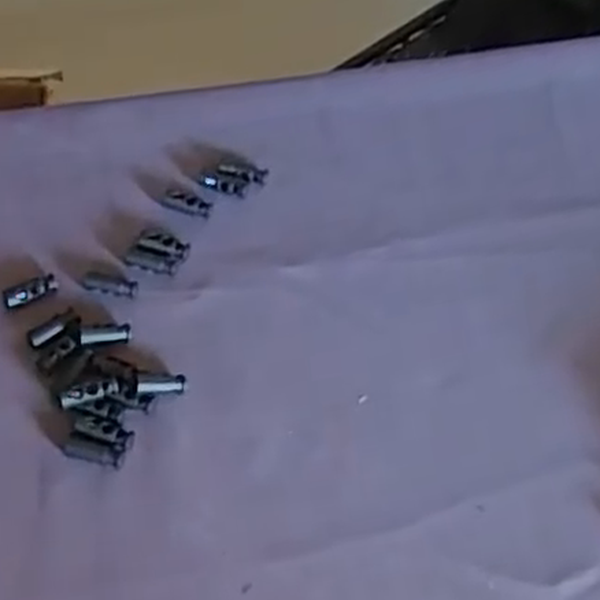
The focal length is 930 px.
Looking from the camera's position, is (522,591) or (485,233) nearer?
(522,591)

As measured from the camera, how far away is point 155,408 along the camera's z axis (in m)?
0.39

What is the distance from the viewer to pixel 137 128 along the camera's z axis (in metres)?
0.47

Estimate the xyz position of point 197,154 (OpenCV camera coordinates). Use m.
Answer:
(-0.052, -0.074, 0.468)

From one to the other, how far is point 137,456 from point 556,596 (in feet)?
0.55

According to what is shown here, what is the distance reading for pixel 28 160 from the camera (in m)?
0.45

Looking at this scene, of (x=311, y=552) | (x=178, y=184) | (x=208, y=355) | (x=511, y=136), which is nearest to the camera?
(x=311, y=552)

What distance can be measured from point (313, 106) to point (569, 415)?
203 mm

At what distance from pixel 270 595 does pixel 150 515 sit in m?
0.05

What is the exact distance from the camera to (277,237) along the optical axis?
445 millimetres

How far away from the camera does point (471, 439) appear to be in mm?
408

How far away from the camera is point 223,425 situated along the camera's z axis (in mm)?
389

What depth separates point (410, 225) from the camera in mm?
464

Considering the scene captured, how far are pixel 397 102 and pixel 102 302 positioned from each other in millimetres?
201

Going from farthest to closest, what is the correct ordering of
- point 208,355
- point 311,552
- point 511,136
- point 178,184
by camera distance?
point 511,136
point 178,184
point 208,355
point 311,552

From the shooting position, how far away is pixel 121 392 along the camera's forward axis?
382 mm

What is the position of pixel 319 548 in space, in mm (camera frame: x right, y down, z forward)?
(6, 96, 370)

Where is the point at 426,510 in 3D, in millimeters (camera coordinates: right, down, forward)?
(49, 83, 385)

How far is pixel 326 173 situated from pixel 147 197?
93 mm

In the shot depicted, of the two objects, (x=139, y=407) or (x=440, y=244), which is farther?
(x=440, y=244)

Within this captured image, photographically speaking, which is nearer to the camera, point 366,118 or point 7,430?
point 7,430

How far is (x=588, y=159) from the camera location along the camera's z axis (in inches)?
19.90

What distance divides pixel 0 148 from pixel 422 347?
225 mm
